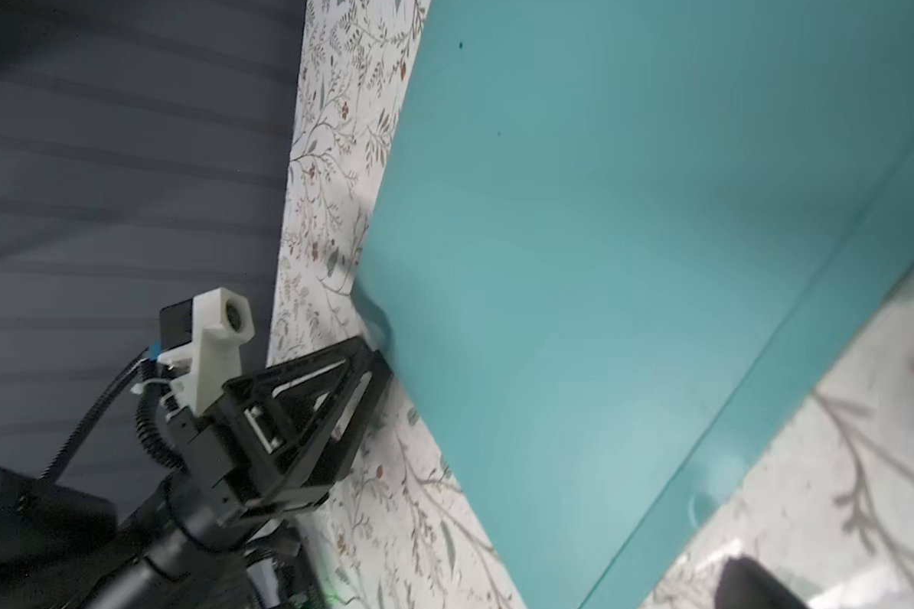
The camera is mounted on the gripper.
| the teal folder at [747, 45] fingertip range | 0.151m |
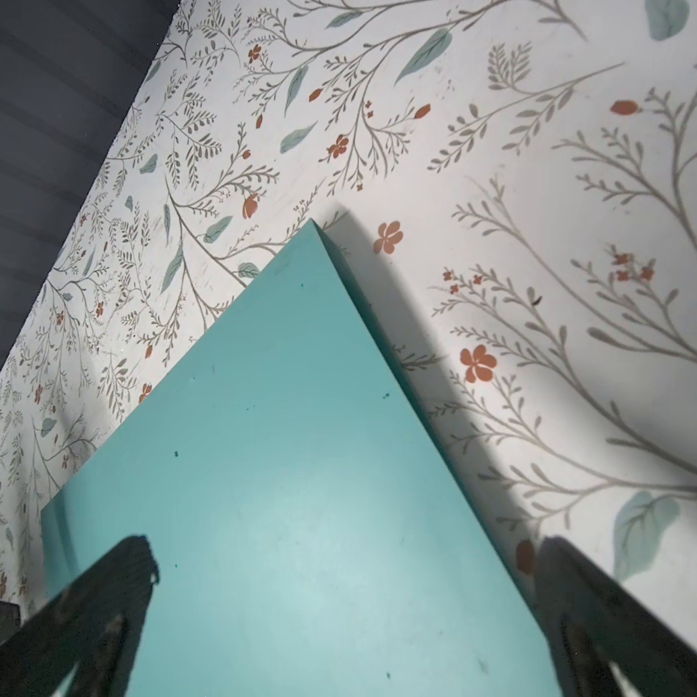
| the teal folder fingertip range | 0.079m |
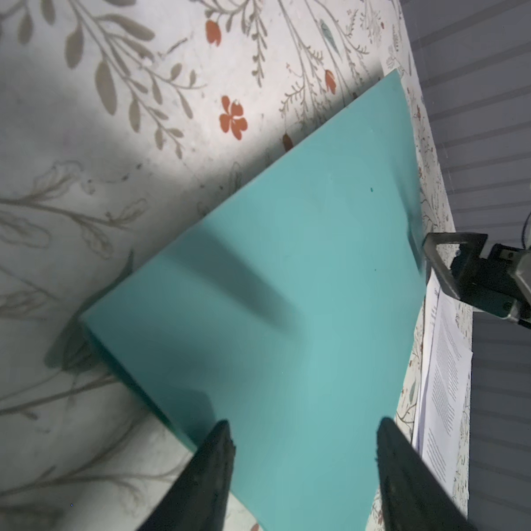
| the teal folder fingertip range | 0.042m |
